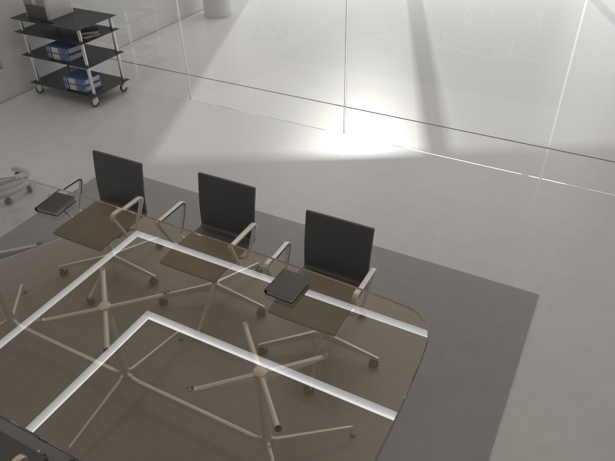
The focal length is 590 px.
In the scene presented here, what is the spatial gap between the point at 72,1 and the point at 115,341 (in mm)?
5232

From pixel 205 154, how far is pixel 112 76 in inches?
81.3

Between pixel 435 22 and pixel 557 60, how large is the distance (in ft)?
3.30

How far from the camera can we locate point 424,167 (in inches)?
208

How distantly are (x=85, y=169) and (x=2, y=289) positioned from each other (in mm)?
2556

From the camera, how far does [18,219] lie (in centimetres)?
350

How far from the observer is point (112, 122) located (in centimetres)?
612

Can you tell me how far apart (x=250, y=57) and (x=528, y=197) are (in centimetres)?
297

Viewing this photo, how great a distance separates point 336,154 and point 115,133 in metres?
2.27

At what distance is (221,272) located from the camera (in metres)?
3.08

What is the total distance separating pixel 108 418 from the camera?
2375mm

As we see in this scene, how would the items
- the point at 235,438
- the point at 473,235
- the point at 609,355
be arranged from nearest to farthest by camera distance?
the point at 235,438 < the point at 609,355 < the point at 473,235

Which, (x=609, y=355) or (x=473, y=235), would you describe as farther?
(x=473, y=235)

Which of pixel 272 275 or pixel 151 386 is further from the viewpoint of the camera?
pixel 272 275

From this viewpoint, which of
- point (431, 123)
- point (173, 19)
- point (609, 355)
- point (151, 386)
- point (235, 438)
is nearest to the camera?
point (235, 438)

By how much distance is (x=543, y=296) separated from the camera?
393 centimetres

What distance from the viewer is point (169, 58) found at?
6.35 meters

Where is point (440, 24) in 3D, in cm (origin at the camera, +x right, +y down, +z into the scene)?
(109, -168, 479)

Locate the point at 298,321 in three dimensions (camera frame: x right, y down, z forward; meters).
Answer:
(-0.04, 0.43, 2.79)

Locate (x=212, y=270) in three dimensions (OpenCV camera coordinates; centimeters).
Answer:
(-50, 21, 310)

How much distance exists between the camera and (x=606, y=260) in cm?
422

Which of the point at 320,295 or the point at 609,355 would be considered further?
the point at 609,355

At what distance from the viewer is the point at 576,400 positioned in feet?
10.7
